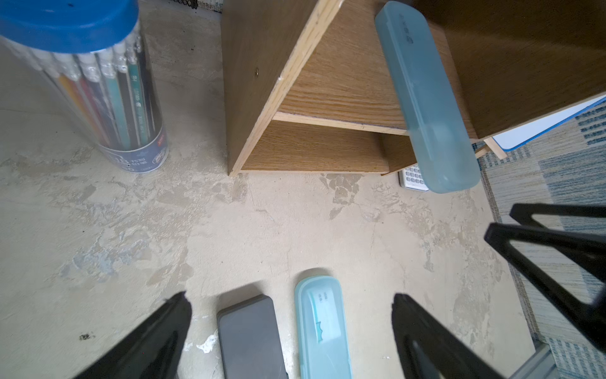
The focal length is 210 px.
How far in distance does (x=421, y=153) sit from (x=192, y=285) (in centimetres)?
30.2

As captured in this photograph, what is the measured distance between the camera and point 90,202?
240 mm

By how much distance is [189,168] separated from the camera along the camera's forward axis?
0.29m

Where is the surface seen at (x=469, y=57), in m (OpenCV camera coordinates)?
(0.249, -0.167, 0.299)

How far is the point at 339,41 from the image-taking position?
0.21 meters

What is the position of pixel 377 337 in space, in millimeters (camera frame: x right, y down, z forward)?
(137, 235, 347)

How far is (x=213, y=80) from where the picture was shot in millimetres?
338

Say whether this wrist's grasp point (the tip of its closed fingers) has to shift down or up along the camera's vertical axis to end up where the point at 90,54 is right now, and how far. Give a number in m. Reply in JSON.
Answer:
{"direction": "up", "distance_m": 0.113}

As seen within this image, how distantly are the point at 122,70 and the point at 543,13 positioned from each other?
41.2 centimetres

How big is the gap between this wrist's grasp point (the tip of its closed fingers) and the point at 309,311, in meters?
0.23

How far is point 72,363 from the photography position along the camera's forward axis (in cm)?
20.6

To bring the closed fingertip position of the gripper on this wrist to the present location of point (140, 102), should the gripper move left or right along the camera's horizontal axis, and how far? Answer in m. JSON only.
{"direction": "left", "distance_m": 0.119}

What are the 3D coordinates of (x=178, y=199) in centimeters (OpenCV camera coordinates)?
(-15.0, 1.9, 27.7)

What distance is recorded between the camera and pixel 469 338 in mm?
434

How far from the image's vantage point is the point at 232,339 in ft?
0.80

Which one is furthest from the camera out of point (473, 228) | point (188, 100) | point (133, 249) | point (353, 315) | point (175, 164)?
point (473, 228)

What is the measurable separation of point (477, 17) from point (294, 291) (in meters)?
0.44

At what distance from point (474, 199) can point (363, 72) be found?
562 millimetres

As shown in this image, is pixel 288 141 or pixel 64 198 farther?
pixel 288 141

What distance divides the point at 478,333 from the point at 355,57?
58.1cm

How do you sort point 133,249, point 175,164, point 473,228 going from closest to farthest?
1. point 133,249
2. point 175,164
3. point 473,228

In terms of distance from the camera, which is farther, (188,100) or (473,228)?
(473,228)

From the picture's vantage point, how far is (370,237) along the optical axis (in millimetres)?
390

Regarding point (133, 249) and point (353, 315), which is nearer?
point (133, 249)

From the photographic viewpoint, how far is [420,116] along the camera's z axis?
222 mm

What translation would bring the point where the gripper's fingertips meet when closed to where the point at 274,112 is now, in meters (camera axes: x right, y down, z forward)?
(-0.015, -0.102, 0.068)

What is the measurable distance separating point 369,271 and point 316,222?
129mm
